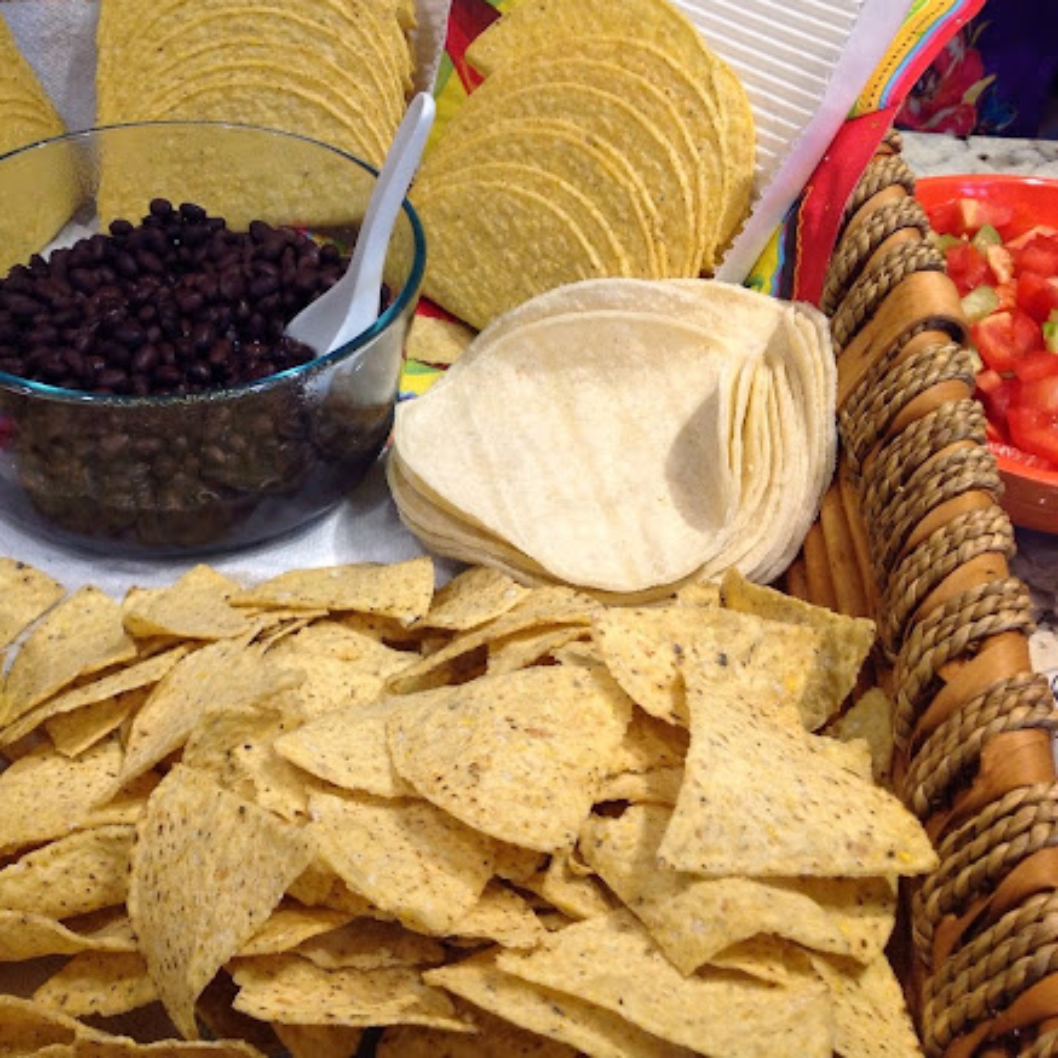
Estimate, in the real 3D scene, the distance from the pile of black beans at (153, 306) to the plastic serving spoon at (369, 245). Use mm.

92 mm

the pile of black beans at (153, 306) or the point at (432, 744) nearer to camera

the point at (432, 744)

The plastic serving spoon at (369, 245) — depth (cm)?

87.3 cm

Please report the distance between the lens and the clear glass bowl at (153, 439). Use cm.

84.3 cm

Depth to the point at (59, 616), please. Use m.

0.848 m

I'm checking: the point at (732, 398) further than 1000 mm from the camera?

nope

